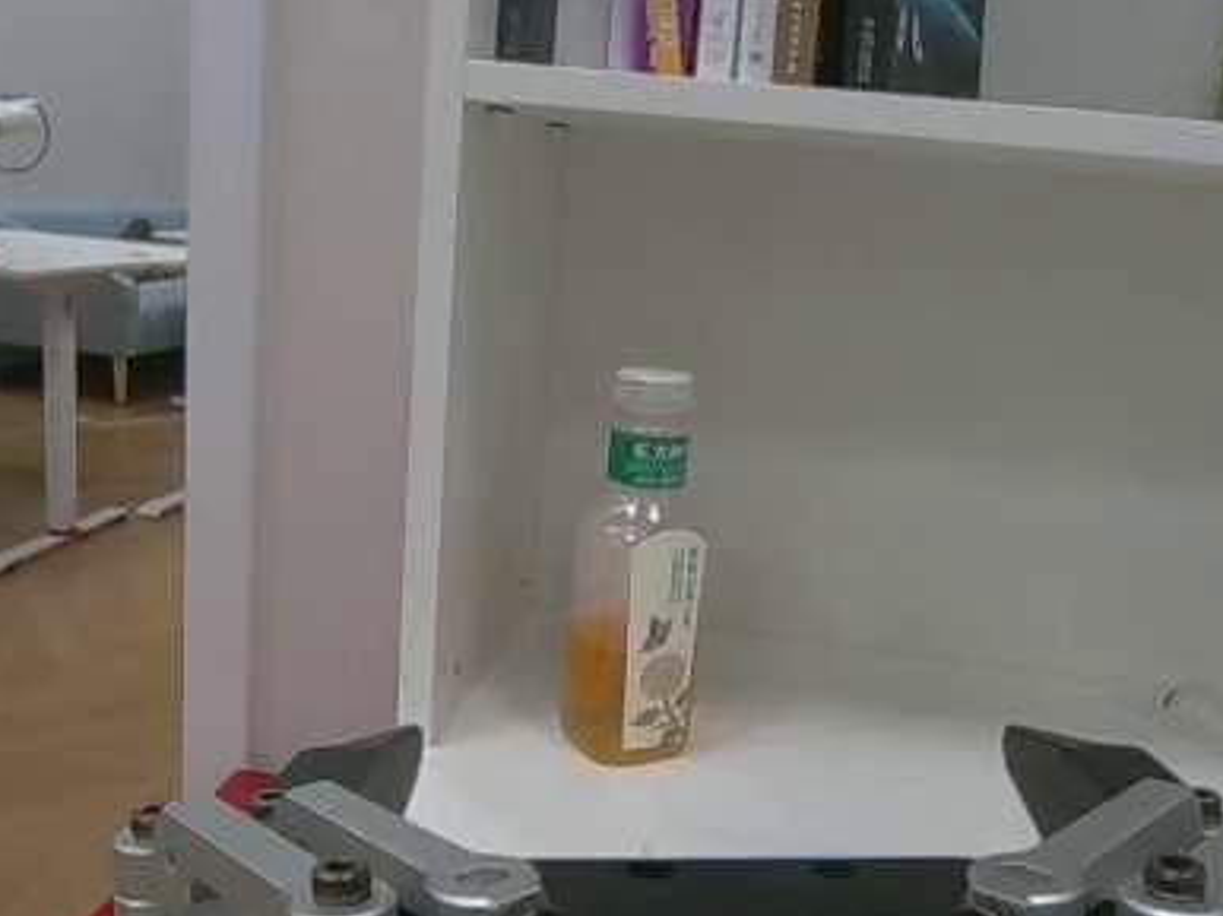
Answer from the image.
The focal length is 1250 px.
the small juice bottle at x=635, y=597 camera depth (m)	0.628
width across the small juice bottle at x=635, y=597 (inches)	2.6
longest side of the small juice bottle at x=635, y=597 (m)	0.203
